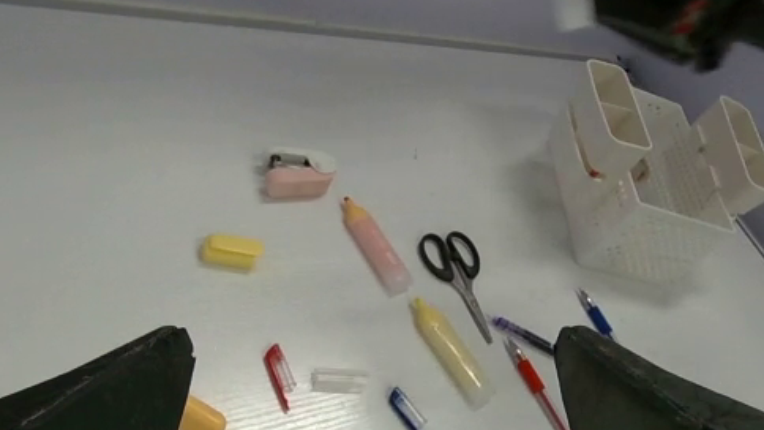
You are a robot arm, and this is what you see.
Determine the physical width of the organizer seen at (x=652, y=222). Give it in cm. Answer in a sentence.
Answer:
The width of the organizer seen at (x=652, y=222) is 20.5 cm.
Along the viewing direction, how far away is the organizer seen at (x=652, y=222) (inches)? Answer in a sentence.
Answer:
In camera coordinates, the organizer seen at (x=652, y=222) has a depth of 22.9 in.
